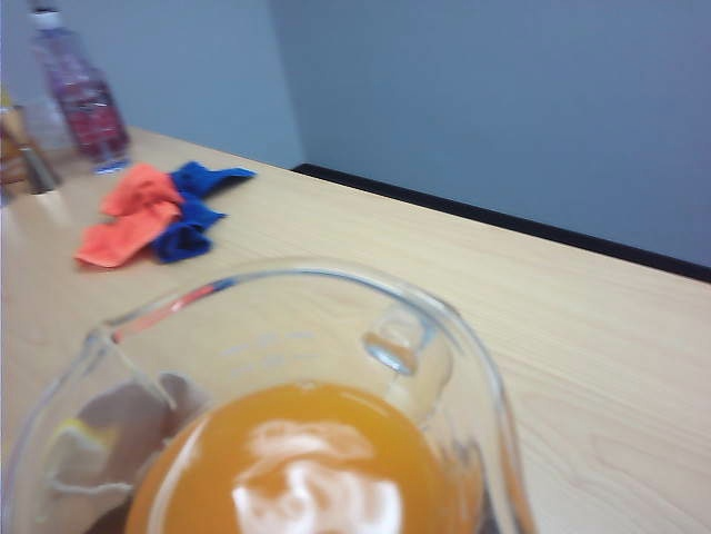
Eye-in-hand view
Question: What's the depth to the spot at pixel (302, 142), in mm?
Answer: That's 2707mm.

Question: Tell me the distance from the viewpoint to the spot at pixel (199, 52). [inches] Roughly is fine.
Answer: It's roughly 83in from the lens.

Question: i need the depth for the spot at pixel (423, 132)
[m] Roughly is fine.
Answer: Depth: 2.05m.

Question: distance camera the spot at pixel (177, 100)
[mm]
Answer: About 2101mm.

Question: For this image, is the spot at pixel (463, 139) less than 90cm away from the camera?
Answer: no

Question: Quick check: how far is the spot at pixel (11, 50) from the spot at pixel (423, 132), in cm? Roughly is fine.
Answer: Close to 141cm.

